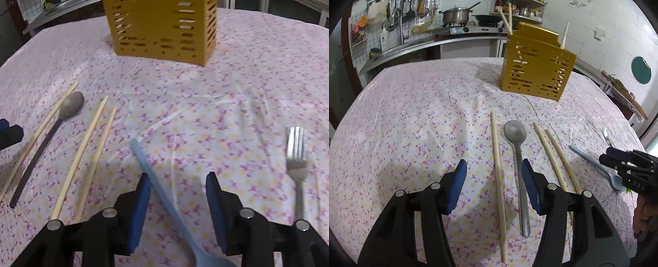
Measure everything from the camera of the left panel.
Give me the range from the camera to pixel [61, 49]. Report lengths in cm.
~36.1 cm
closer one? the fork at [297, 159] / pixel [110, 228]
Pixel [110, 228]
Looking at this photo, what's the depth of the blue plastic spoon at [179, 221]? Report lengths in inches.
~5.3 in
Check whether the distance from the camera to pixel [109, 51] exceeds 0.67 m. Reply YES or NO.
NO
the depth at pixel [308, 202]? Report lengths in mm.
~121 mm
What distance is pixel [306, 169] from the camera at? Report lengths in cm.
~13.9 cm
